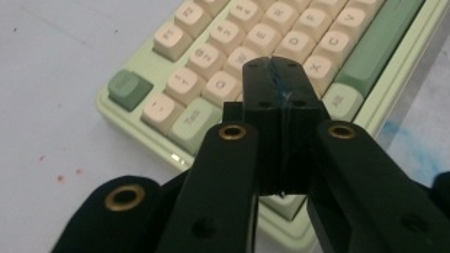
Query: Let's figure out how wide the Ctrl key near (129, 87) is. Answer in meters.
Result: Around 0.020 m, I'd say.
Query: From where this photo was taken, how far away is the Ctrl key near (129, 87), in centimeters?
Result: The camera is 17.0 cm from the Ctrl key near (129, 87).
